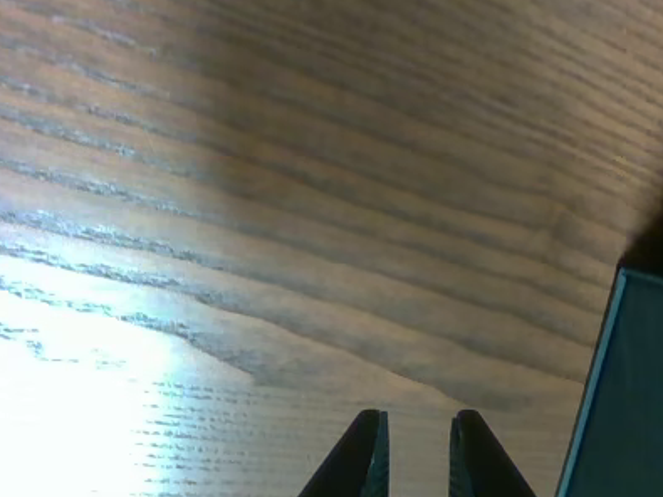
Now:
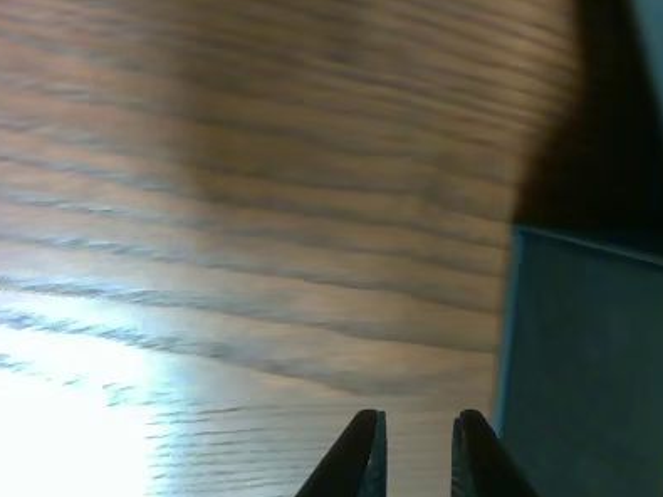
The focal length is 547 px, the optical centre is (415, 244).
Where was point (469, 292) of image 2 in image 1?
[573, 324]
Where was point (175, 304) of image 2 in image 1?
[332, 299]
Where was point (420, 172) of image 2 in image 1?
[553, 210]
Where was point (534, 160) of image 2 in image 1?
[647, 213]
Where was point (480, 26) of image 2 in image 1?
[624, 88]
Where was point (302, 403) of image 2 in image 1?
[417, 405]
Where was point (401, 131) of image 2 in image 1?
[545, 172]
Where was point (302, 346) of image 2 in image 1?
[428, 353]
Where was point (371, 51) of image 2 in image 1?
[533, 98]
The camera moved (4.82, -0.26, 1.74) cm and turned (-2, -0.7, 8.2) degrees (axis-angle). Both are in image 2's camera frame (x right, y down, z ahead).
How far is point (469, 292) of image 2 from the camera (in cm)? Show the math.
Same point in image 1: (573, 324)
Lens distortion: small
With the camera's turn undone = (573, 324) rotated by (2, 0.7, -8.2) degrees = (588, 281)
Shift in x = 588 - 469 = 119 px
Pixels from centre = 588 - 415 = 173 px
Depth = (focal length * move right - pixels from centre * move ahead) / shift = (547 * 4.82 - 173 * 1.74) / 119 = (2636.54 - 301.02) / 119 = 2335.52 / 119 = 19.6 cm
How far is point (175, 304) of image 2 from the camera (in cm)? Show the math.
Same point in image 1: (332, 299)
Lens distortion: small
With the camera's turn undone = (332, 299) rotated by (2, 0.7, -8.2) degrees = (346, 290)
Shift in x = 346 - 175 = 171 px
Pixels from centre = 346 - 415 = -69 px
Depth = (focal length * move right - pixels from centre * move ahead) / shift = (547 * 4.82 - (-69) * 1.74) / 171 = (2636.54 - (-120.06)) / 171 = 2756.6 / 171 = 16.1 cm
